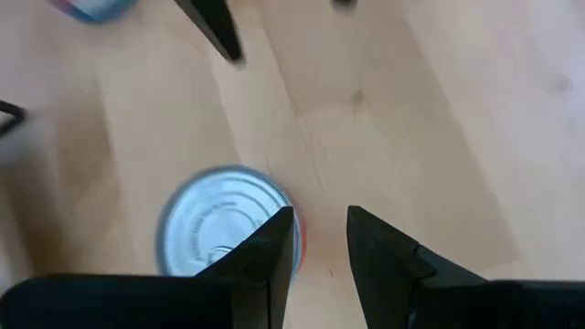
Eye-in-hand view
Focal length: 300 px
The depth of the spot at pixel 275,126 is 8.0 inches.
The depth of the spot at pixel 29,154 is 9.2 inches.
The depth of the spot at pixel 506,116 is 7.1 inches.
The depth of the spot at pixel 145,217 is 8.2 inches.
The depth of the spot at pixel 357,89 is 7.9 inches.
The depth of the spot at pixel 138,63 is 9.1 inches.
From the lens, the spot at pixel 62,131 is about 9.2 inches away.
From the spot at pixel 275,126 to the spot at pixel 138,63 it is 5.0 inches.
